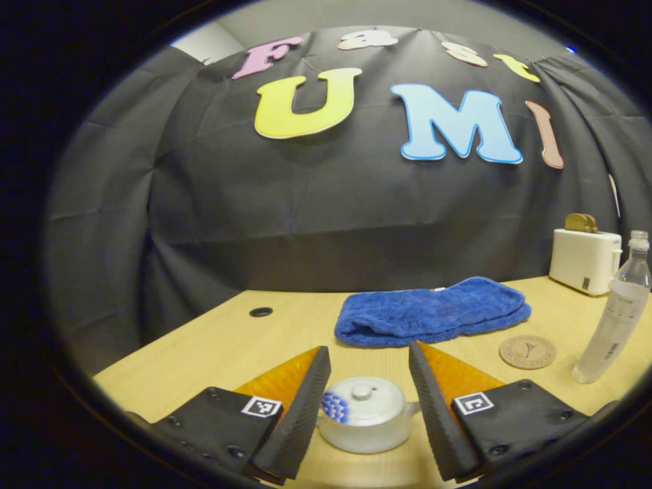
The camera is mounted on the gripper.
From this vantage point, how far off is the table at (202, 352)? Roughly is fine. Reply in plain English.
Looking through the camera, the table at (202, 352) is about 0.29 meters away.
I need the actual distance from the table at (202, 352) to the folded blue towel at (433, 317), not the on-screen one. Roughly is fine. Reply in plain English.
Straight-line distance, the table at (202, 352) to the folded blue towel at (433, 317): 0.42 meters.
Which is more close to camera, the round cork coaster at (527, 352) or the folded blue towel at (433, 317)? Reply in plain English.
Between the folded blue towel at (433, 317) and the round cork coaster at (527, 352), the nearer to the camera turns out to be the round cork coaster.
